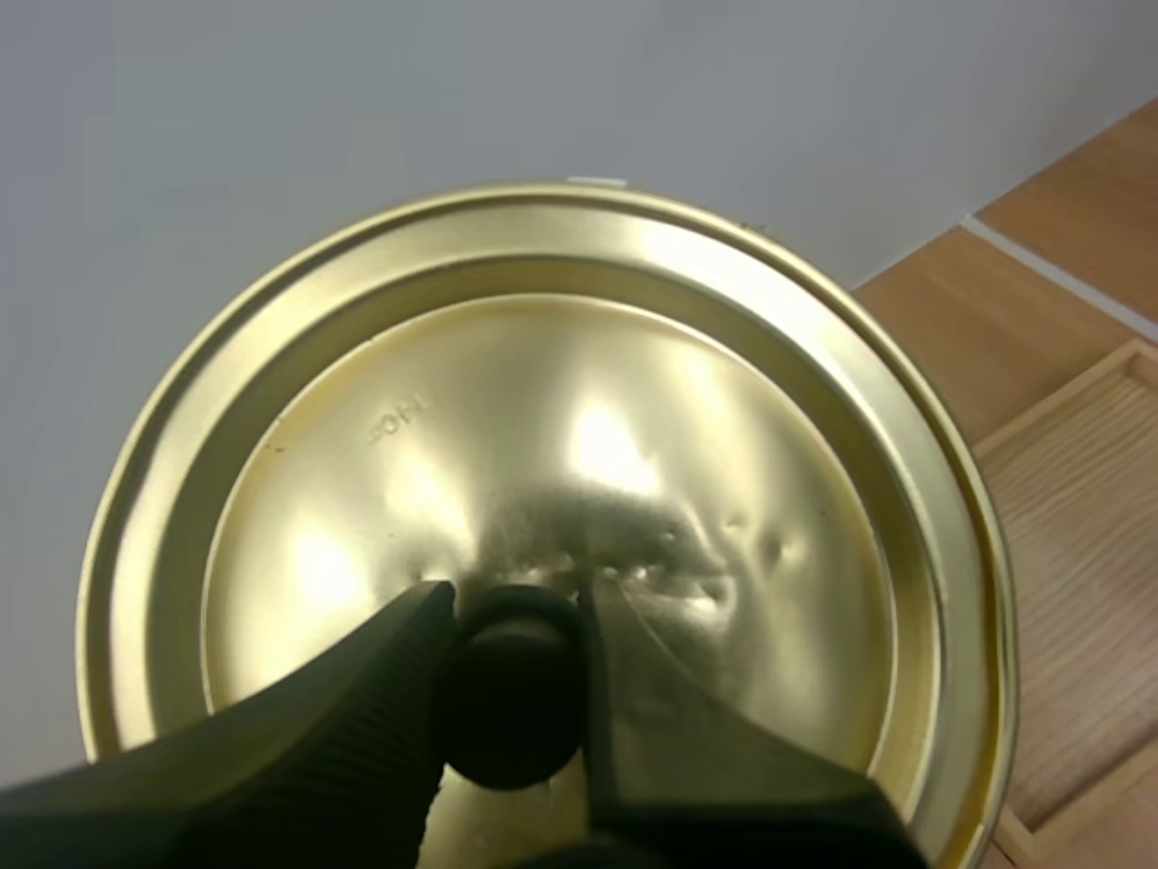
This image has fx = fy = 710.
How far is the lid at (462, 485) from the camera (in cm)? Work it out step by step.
True span: about 16.3 cm
Edge pixels: (129, 443), (1003, 555)
Span in pixels = sqrt((1003 - 129)^2 + (555 - 443)^2) = 881 px
Distance = focal length * true span / span in pixels = 710 * 16.3 / 881 = 13.1 cm
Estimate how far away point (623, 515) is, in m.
0.136
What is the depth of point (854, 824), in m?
0.048
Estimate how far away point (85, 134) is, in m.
0.211
